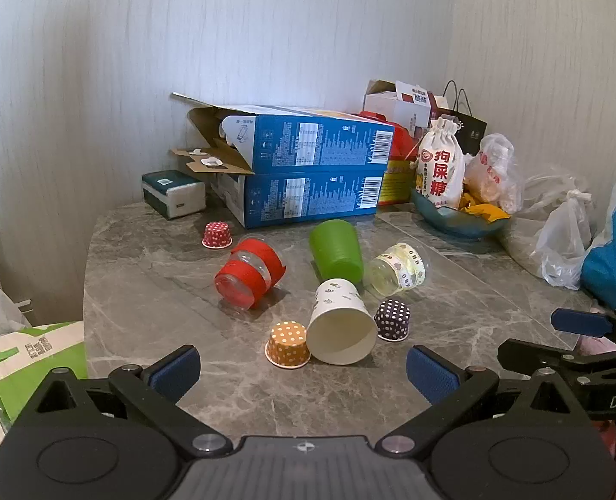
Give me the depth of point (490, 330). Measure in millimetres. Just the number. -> 379
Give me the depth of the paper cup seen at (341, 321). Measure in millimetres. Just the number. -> 294
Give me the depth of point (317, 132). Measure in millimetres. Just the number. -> 528
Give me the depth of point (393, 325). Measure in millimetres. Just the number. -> 345
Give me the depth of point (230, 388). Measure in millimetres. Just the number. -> 272
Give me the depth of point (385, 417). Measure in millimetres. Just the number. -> 258
